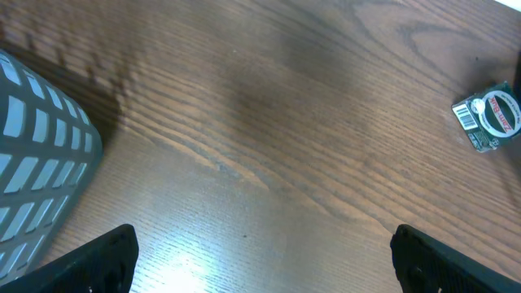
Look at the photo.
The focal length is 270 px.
Query: What's the fingertip-to-target distance if the target is the green Zam-Buk box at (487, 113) (centimeters)? Format: JSON
Result: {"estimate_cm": 34.7}
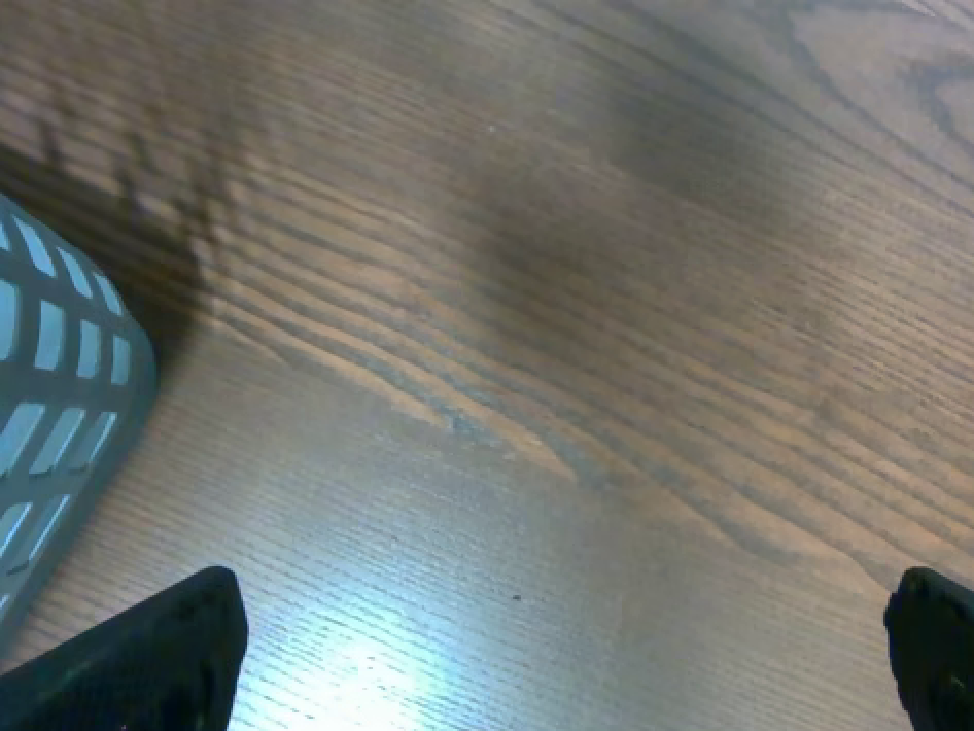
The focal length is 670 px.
Query: What's the fingertip-to-target distance if the target is the grey basket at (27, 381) (centimeters)? Format: JSON
Result: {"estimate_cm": 17.6}
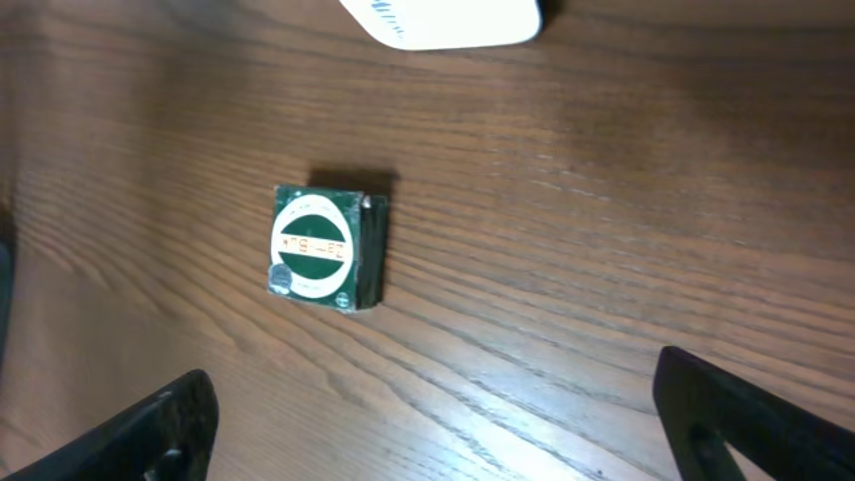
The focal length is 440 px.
Query: What's the fingertip-to-target distance if the target is the green box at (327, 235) (centimeters)? Format: JSON
Result: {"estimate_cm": 14.5}
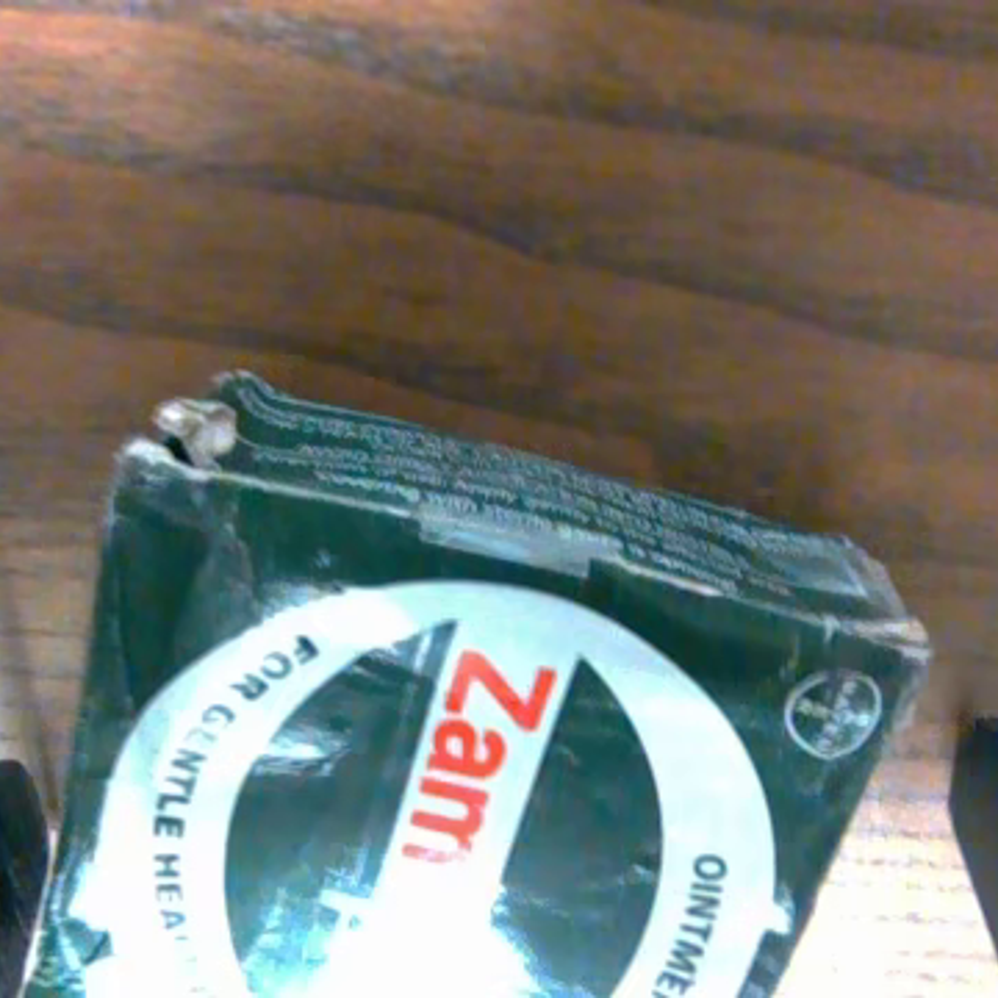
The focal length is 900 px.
Query: What's the fingertip-to-target distance if the target is the packet (centimeters)? Format: JSON
Result: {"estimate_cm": 3.0}
